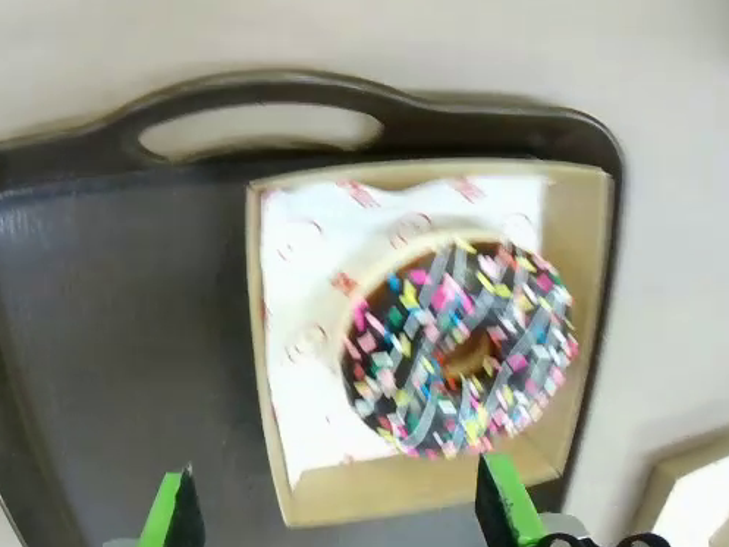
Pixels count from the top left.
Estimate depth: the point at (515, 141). 19.7 centimeters
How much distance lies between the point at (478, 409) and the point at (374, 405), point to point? 4.1 centimeters
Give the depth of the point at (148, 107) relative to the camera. 15.3 centimeters
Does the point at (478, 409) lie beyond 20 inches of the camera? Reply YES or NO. NO
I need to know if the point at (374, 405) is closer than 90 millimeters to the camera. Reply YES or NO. NO
